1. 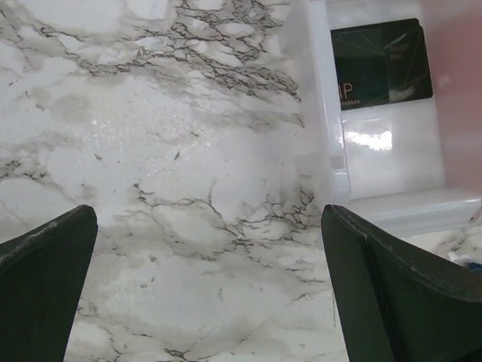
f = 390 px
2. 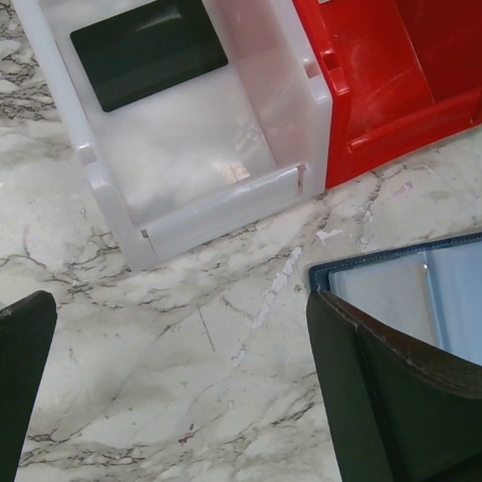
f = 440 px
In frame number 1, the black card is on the right.
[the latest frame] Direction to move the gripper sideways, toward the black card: left.
